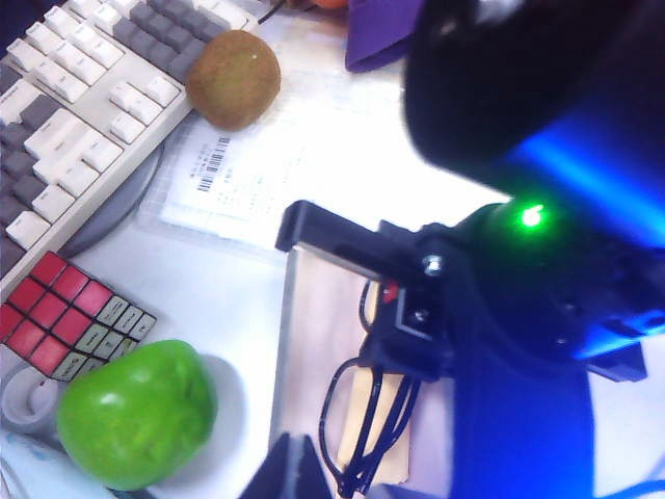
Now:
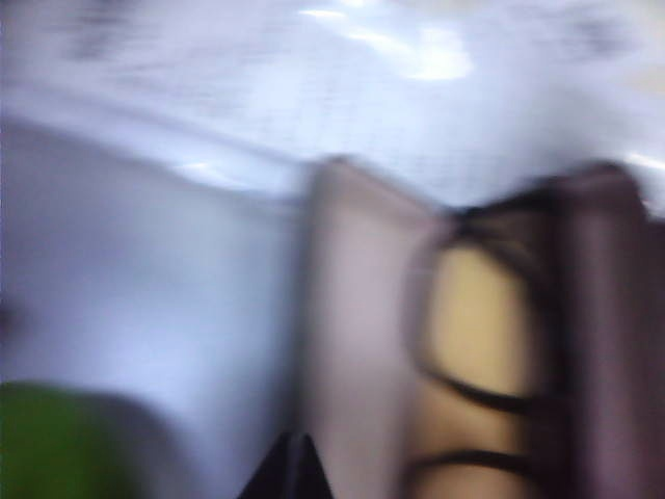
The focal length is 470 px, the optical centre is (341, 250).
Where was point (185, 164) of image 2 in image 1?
[239, 239]
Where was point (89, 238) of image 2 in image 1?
[194, 279]
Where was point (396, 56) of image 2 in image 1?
[351, 169]
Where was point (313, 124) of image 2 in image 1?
hidden
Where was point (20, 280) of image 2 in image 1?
[163, 301]
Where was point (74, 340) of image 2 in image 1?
[187, 329]
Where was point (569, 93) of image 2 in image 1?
[456, 177]
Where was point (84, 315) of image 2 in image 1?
[192, 317]
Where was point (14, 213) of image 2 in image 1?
[160, 269]
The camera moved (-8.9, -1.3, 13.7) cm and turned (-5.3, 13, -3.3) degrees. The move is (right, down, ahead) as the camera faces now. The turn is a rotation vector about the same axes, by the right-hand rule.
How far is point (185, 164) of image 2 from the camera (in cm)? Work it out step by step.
In image 1: (239, 239)
Lens distortion: small
With the camera's turn undone = (239, 239) rotated by (5.3, -13, 3.3) degrees = (120, 183)
Disparity in x = 120 - 185 = -65 px
Pixels from centre = 120 - 341 = -221 px
Depth = (focal length * move right - pixels from centre * move ahead) / disparity = (470 * (-8.9) - (-221) * 13.7) / (-65) = (-4183 - (-3027.7)) / (-65) = -1155.3 / (-65) = 17.8 cm
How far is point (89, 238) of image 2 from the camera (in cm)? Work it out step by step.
In image 1: (194, 279)
Lens distortion: small
With the camera's turn undone = (194, 279) rotated by (5.3, -13, 3.3) degrees = (65, 223)
Disparity in x = 65 - 89 = -24 px
Pixels from centre = 65 - 341 = -276 px
Depth = (focal length * move right - pixels from centre * move ahead) / disparity = (470 * (-8.9) - (-276) * 13.7) / (-24) = (-4183 - (-3781.2)) / (-24) = -401.8 / (-24) = 16.7 cm
